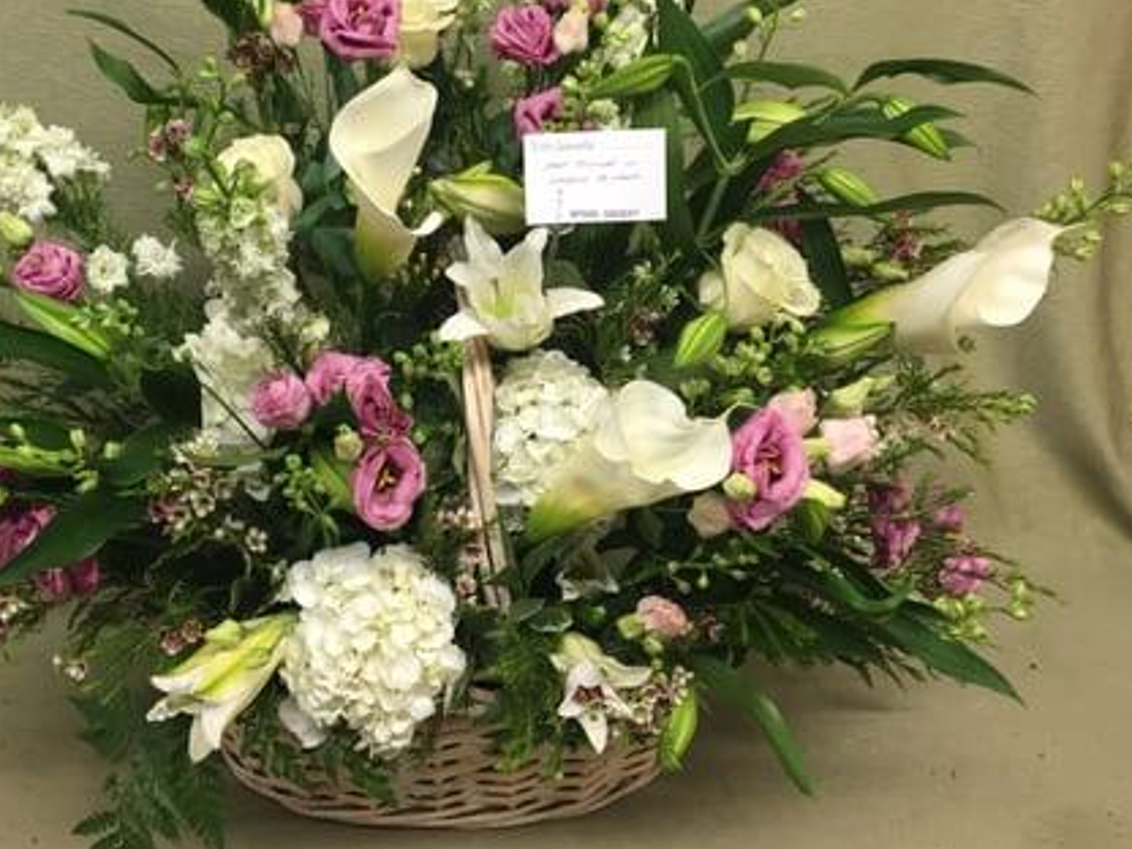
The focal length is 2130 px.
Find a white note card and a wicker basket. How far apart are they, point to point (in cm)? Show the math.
White note card: at (597, 178), depth ≈ 141.9 cm
Wicker basket: at (463, 738), depth ≈ 150.2 cm
Offset across the image ≈ 39.9 cm
Depth offset = 150.2 - 141.9 = 8.3 cm
Total distance = √(offset across the image² + depth offset²) = √(39.9² + 8.3²) = 40.8 cm
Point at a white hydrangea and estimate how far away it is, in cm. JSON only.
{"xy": [368, 646], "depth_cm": 138.4}
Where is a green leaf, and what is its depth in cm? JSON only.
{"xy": [23, 344], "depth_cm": 142.7}
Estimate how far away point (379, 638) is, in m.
1.390
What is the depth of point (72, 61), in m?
1.806
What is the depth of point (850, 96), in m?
1.481
